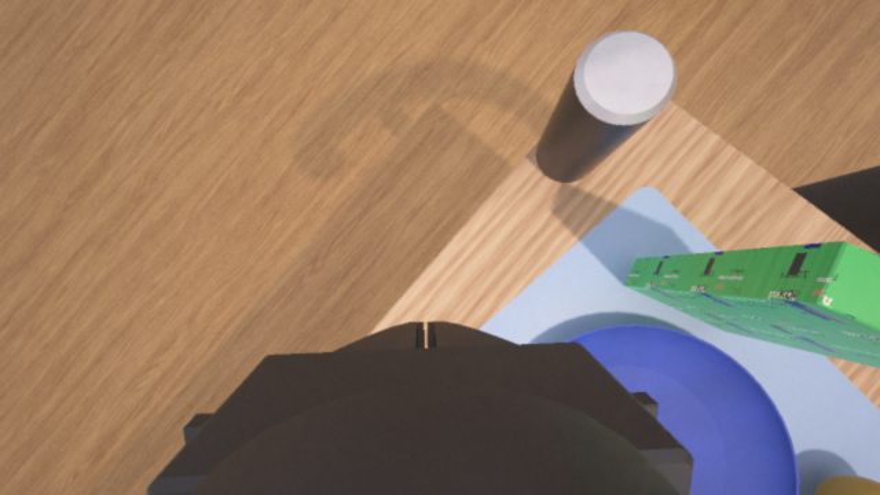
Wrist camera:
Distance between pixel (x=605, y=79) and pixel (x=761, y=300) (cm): 13.0 centimetres
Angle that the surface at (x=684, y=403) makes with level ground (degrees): 0°
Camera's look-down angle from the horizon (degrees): 83°
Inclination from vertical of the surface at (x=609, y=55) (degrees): 90°
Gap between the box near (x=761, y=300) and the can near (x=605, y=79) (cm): 8.3 centimetres
